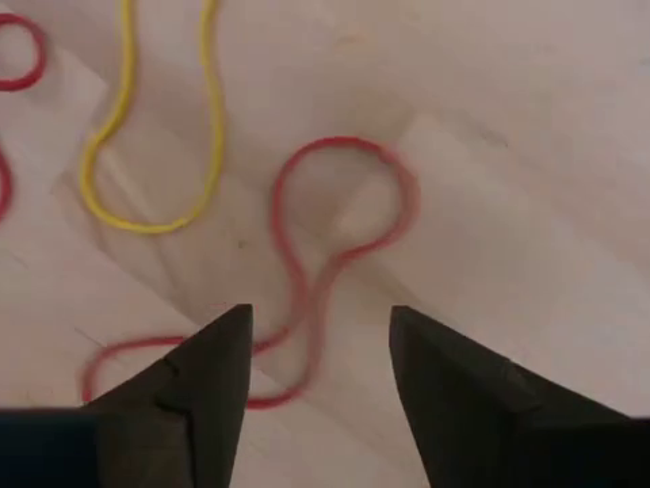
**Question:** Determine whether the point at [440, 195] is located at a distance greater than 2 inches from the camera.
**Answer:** Yes.

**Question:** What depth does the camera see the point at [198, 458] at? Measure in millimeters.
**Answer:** 62 millimeters.

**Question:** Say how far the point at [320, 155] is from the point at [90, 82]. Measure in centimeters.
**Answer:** 7.3 centimeters.

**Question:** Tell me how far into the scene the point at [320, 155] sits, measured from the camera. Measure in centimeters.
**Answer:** 12.7 centimeters.

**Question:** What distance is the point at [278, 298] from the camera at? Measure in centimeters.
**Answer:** 13.6 centimeters.

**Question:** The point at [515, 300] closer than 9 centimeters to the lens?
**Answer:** No.

